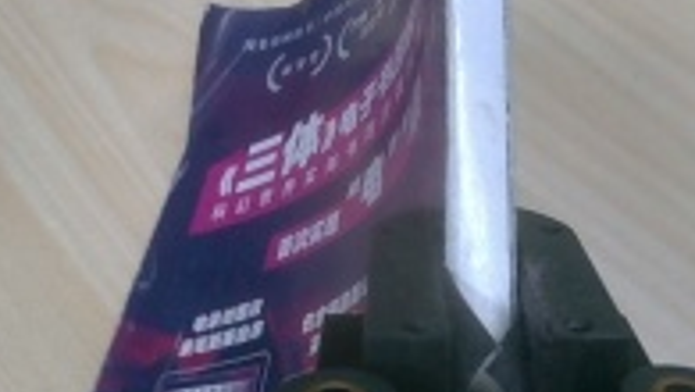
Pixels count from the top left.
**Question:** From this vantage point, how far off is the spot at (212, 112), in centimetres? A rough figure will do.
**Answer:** 27 centimetres

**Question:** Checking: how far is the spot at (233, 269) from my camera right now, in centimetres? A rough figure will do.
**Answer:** 23 centimetres

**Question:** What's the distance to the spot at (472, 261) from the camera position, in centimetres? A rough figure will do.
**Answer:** 9 centimetres

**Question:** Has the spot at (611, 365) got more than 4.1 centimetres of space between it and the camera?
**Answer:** yes

